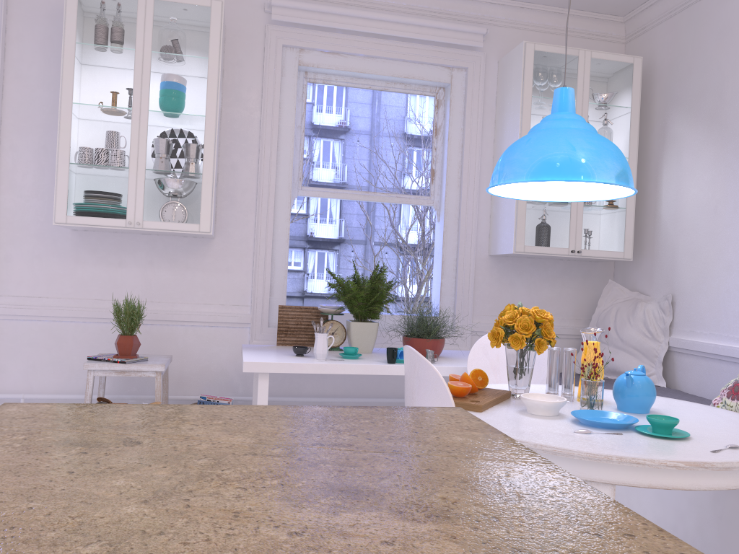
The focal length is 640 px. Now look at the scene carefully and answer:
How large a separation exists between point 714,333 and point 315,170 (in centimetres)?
257

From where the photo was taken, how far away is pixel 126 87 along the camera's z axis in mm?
3453

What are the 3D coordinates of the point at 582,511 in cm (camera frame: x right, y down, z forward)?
(19, 20, 56)

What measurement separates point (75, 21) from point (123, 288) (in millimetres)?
1497

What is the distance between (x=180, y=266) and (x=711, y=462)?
311 cm

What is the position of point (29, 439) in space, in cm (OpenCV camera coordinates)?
(-37, 18, 70)

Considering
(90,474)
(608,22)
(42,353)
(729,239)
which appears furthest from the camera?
(608,22)

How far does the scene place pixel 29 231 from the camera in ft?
12.2

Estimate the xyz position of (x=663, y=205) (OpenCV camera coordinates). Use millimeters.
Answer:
(1845, -446, 4015)

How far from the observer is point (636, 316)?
403cm

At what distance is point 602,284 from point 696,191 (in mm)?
969

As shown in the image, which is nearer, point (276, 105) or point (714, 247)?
point (714, 247)

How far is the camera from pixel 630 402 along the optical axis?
2.14 m

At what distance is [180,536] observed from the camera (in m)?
0.46

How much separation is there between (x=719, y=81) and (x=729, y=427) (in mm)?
2392

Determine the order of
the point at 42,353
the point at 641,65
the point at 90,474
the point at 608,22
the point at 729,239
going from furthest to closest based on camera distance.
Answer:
1. the point at 608,22
2. the point at 641,65
3. the point at 42,353
4. the point at 729,239
5. the point at 90,474

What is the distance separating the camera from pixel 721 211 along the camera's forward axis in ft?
11.6

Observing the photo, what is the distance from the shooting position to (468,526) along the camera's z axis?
51cm

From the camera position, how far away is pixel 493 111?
14.1ft

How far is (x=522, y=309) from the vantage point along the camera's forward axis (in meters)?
2.34

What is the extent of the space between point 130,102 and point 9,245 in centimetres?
112

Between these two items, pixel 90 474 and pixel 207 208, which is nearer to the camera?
pixel 90 474

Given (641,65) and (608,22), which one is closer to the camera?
(641,65)
